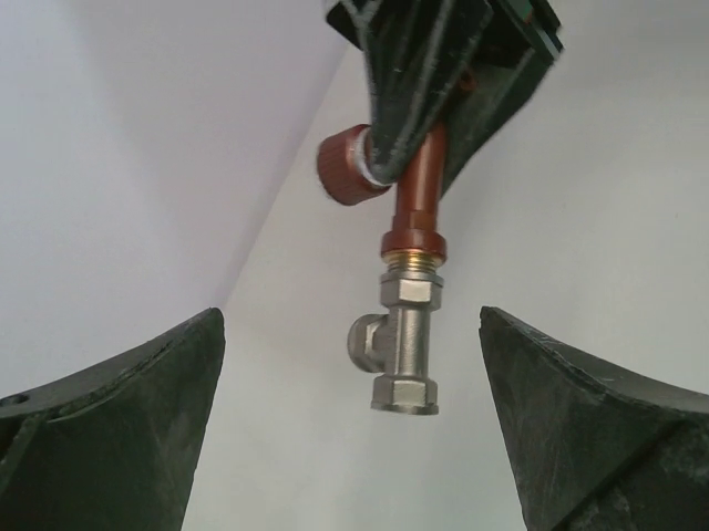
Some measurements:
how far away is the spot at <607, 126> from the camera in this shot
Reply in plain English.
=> The camera is separated from the spot at <607, 126> by 420 mm.
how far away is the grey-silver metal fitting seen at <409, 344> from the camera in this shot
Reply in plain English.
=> The camera is separated from the grey-silver metal fitting seen at <409, 344> by 147 mm.
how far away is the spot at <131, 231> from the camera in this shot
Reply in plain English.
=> The camera is separated from the spot at <131, 231> by 657 mm.
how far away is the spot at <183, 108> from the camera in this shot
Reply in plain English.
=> The camera is separated from the spot at <183, 108> by 680 mm.
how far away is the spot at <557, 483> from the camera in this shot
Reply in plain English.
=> The camera is separated from the spot at <557, 483> by 92 mm.
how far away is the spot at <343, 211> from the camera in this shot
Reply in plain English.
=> The camera is separated from the spot at <343, 211> by 646 mm.
